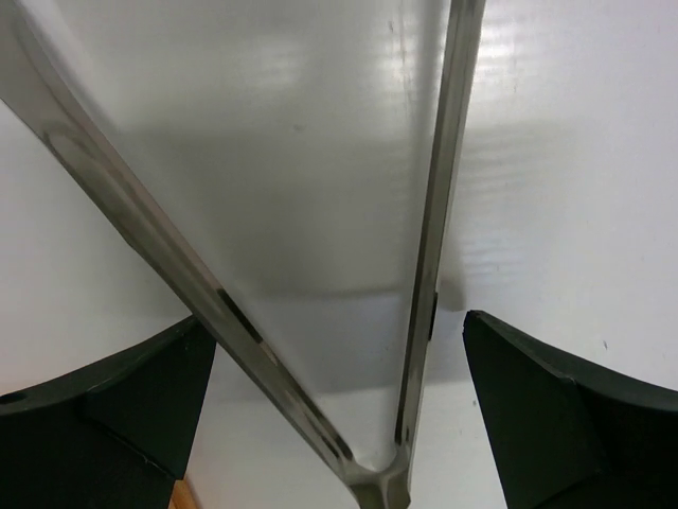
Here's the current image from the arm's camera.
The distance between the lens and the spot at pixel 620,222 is 142 mm.
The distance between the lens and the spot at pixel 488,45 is 116 mm.
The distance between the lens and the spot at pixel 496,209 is 138 mm.
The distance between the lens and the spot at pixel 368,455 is 186 mm.
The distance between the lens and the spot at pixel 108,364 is 95 mm.
